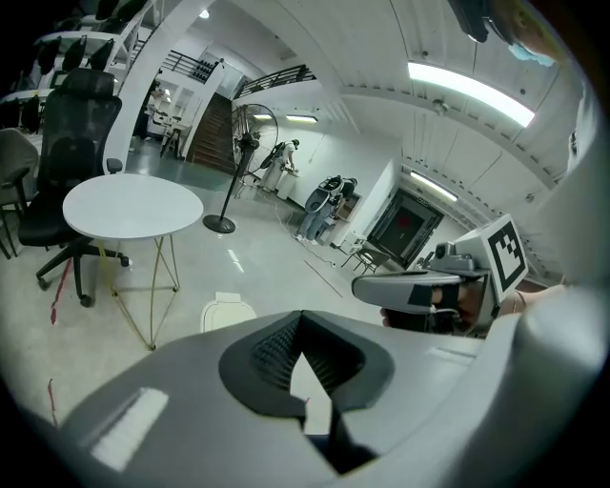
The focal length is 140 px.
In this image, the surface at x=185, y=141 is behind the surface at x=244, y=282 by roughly 0.97 metres.
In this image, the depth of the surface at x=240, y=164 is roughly 1.39 metres.
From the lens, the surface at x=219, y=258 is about 1.21 metres away.
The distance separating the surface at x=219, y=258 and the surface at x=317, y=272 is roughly 1.25 metres.
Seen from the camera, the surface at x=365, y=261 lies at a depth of 2.24 metres.
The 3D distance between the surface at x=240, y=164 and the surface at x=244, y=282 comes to 1.23 metres.
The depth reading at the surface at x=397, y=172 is 3.33 metres.
